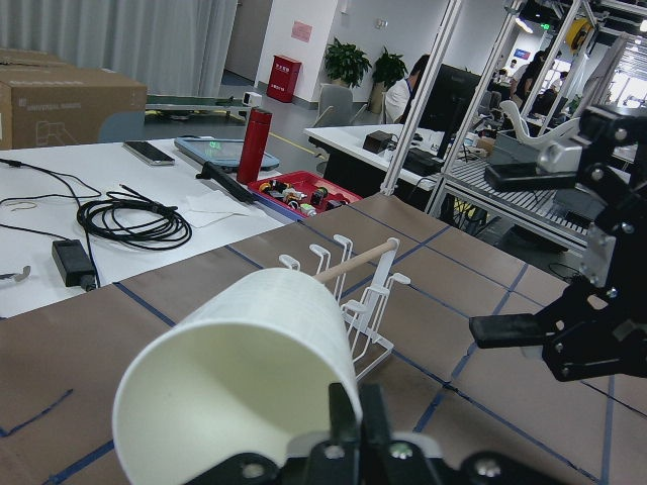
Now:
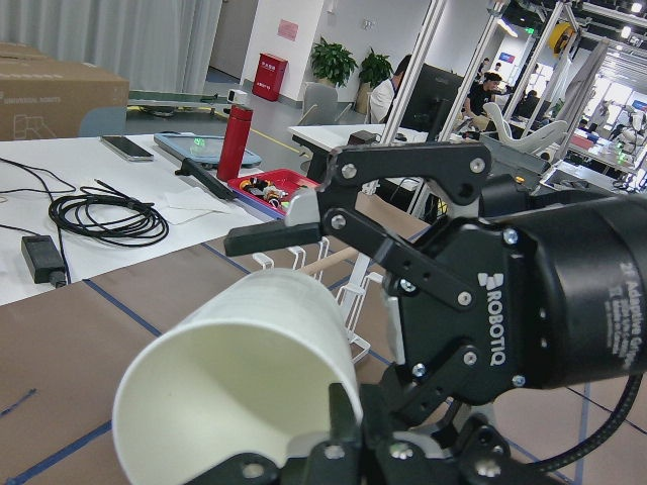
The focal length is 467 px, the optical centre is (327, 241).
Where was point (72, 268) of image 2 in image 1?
[101, 271]
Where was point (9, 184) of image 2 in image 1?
[38, 190]
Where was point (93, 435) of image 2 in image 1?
hidden
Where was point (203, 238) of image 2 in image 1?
[226, 241]
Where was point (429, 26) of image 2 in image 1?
[447, 27]
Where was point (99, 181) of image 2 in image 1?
[124, 186]
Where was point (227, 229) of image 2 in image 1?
[249, 232]
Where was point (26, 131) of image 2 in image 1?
[48, 137]
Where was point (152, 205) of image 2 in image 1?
[175, 209]
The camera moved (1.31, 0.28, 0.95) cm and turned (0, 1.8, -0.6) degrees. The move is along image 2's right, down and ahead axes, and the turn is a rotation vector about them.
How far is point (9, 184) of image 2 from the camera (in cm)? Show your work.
Same point in image 1: (38, 190)
Lens distortion: small
With the camera's turn undone = (38, 190) rotated by (0, -1.8, 0.6) degrees = (18, 186)
Shift in x = 18 − 9 = 9 px, too small to triangulate
Depth by eye ≈ 99.2 cm
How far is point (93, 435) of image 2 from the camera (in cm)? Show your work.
Same point in image 1: hidden, so can't triangulate
Depth by eye ≈ 47.8 cm
